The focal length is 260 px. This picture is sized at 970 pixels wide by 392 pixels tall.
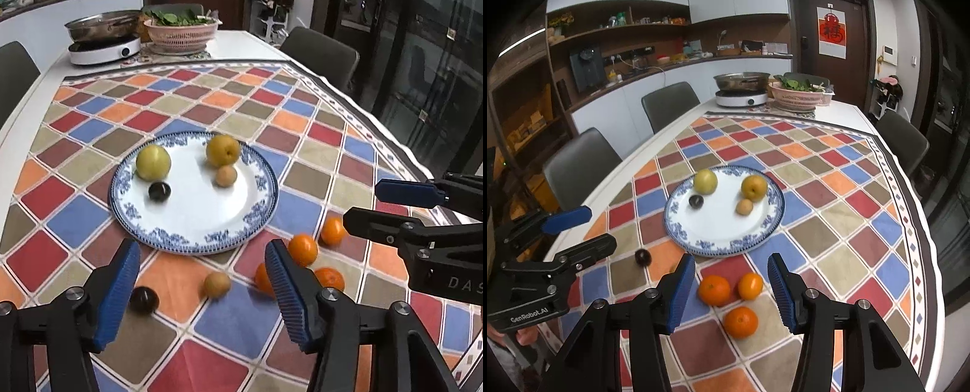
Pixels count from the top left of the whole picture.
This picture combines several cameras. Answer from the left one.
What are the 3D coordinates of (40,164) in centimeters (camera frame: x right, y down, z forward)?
(-32.6, -4.7, 32.9)

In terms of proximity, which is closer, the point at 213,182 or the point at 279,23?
the point at 213,182

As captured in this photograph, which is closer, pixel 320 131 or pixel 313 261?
pixel 313 261

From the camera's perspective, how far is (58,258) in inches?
9.31

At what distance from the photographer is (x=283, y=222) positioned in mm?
323

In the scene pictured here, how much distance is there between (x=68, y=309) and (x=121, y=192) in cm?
26.4

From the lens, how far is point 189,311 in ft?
0.758

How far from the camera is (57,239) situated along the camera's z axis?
0.825 feet

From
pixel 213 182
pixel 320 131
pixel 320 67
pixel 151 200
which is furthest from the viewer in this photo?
pixel 320 67

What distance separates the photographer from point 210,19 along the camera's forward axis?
2.395 ft

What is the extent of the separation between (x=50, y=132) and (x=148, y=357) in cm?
43.8

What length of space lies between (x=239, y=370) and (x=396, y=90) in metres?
1.644

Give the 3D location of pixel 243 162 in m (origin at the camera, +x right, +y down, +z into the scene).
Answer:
(0.003, -0.048, 0.377)

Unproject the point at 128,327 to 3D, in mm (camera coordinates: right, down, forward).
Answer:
(-101, 128, 208)

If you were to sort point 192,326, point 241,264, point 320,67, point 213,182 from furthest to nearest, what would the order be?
point 320,67, point 213,182, point 241,264, point 192,326

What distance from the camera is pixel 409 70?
1161mm

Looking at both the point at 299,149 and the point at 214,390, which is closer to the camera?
the point at 214,390

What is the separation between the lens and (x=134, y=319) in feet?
0.705

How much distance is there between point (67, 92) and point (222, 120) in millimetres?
410

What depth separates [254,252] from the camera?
0.945 feet

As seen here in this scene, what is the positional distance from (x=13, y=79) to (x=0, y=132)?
1.296 ft

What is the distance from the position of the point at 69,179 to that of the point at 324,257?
0.364 m

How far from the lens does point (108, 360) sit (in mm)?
181
